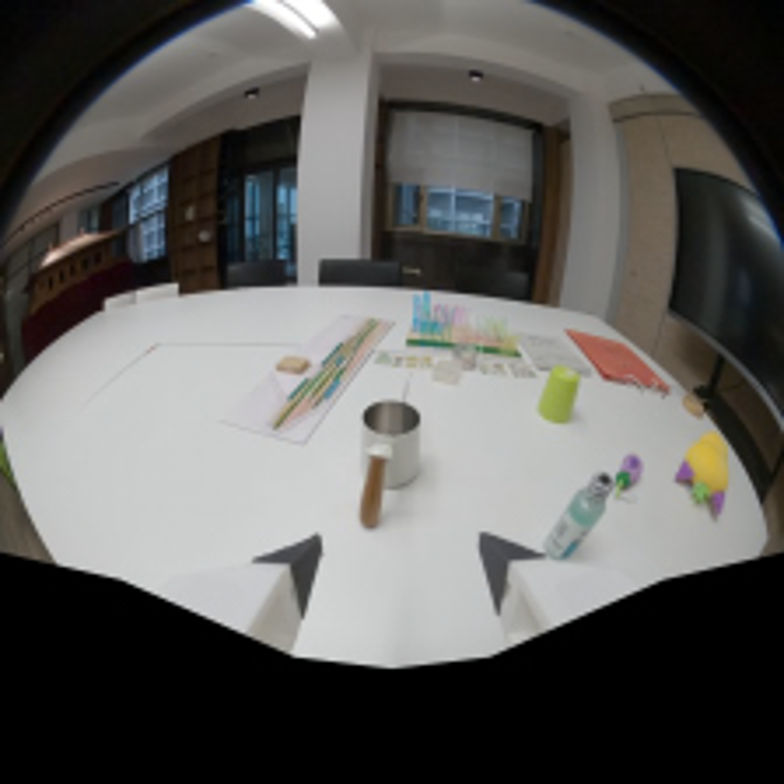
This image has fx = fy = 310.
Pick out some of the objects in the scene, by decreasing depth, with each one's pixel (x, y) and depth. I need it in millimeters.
black chair: [267, 271], 1871 mm
black chair: [481, 281], 1754 mm
black chair: [330, 271], 1680 mm
white paper sheet: [547, 351], 797 mm
red folder: [610, 358], 780 mm
beige sponge: [295, 365], 628 mm
white paper sheet: [264, 404], 528 mm
green cup: [558, 400], 495 mm
purple toy: [631, 467], 361 mm
teal bottle: [586, 505], 240 mm

